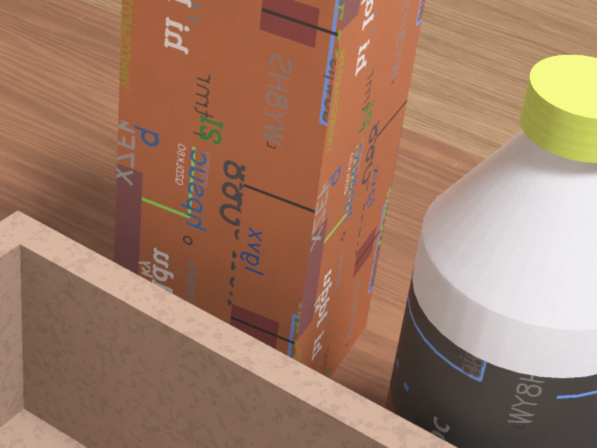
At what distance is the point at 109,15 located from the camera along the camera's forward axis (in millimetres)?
688

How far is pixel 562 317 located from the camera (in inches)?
13.83

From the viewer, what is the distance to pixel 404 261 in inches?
21.95

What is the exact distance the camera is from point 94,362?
0.432 m

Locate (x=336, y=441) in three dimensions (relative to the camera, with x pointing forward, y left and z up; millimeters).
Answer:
(384, -11, -61)

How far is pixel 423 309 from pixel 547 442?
1.96 inches

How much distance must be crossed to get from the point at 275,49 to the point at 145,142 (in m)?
0.062

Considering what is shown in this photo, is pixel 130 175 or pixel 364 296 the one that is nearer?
pixel 130 175

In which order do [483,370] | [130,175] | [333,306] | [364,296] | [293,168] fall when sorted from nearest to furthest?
[483,370] < [293,168] < [130,175] < [333,306] < [364,296]

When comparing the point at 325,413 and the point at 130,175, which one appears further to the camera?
the point at 130,175

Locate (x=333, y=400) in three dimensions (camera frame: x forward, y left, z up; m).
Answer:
(0.385, -0.010, -0.049)

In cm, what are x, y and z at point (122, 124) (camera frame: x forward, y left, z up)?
(42.2, 5.4, 3.0)

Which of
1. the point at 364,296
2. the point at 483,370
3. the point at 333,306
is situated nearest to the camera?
the point at 483,370

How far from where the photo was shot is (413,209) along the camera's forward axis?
1.924 feet

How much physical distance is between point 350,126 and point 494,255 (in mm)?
75

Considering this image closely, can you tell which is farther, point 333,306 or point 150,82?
point 333,306

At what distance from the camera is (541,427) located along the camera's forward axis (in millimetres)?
373

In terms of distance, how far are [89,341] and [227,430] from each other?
0.176 ft

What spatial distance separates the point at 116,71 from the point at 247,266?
24.4cm

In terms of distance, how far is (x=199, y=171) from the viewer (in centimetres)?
41.8

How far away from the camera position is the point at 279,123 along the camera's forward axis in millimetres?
395

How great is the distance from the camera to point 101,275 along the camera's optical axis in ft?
1.366

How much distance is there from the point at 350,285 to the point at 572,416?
123mm
